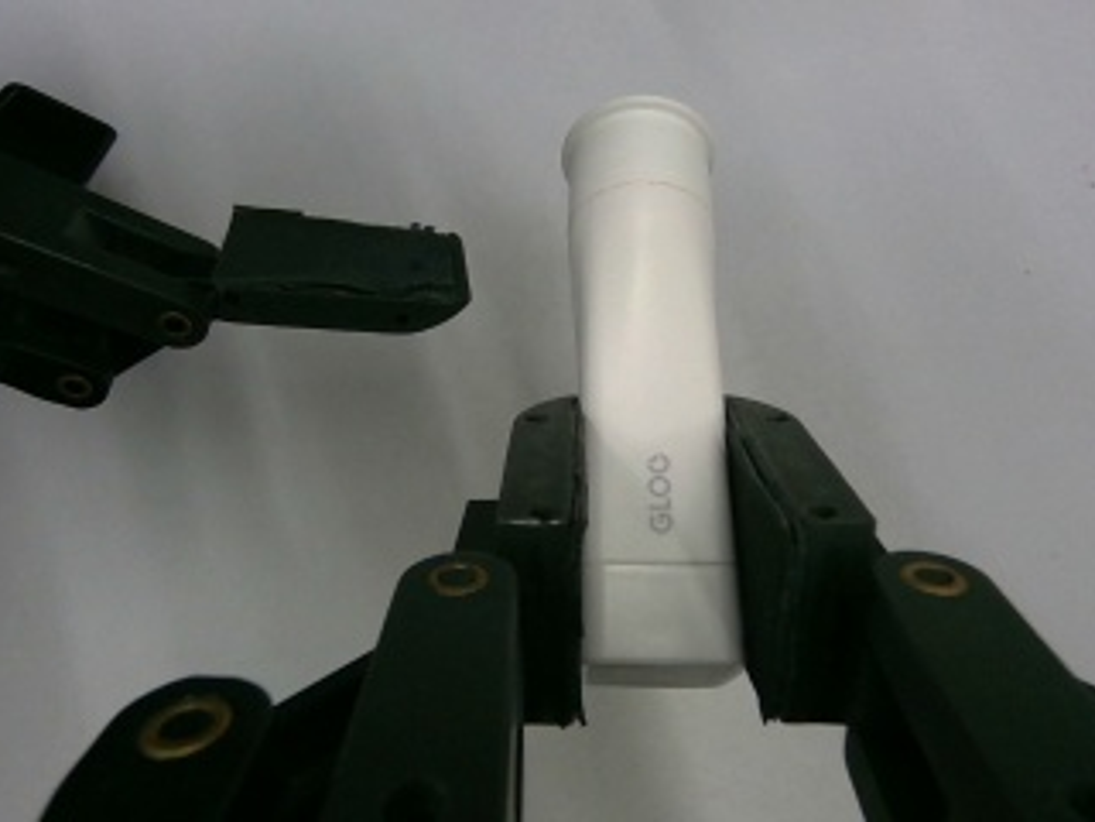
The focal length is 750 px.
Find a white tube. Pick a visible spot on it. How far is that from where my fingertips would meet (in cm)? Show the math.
Where the fingertips would meet: at (642, 453), depth ~ 11.2 cm
White tube: at (662, 631), depth ~ 7.5 cm
Ahead = object depth - fingertip depth = 7.5 - 11.2 = -3.7 cm
Right of the fingertips ~ -0.1 cm
Down from the fingertips ~ 1.6 cm
Straight-line distance = sqrt(ahead**2 + right**2 + down**2) = sqrt((-3.7)**2 + (-0.1)**2 + 1.6**2) = 4.0 cm
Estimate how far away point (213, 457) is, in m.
0.185
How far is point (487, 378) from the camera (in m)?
0.194
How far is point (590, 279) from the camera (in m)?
0.091
